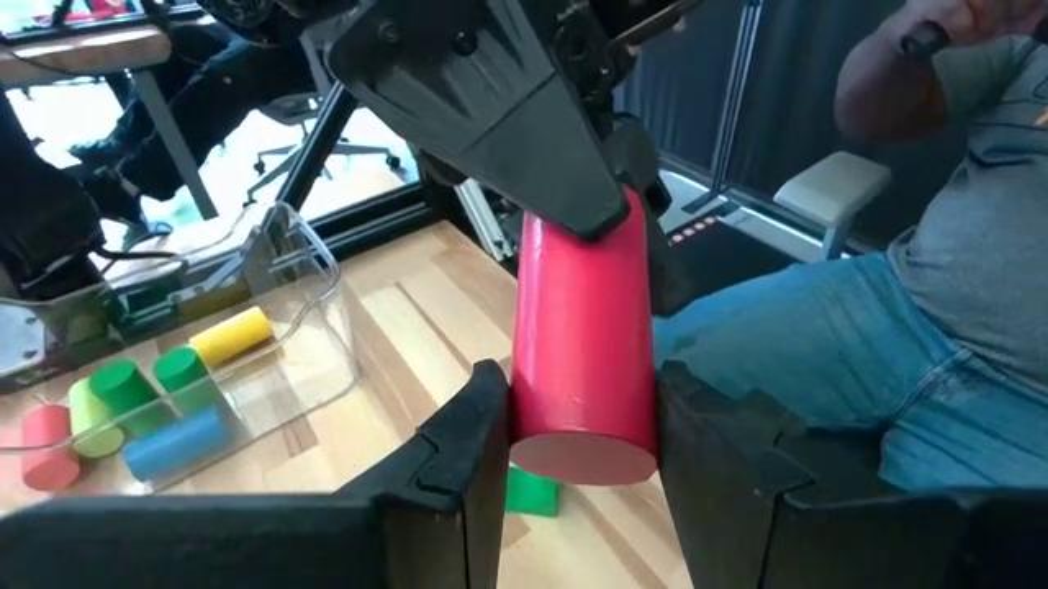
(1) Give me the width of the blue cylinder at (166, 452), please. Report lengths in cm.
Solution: 3.5 cm.
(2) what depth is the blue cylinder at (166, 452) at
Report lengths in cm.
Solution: 37.1 cm.
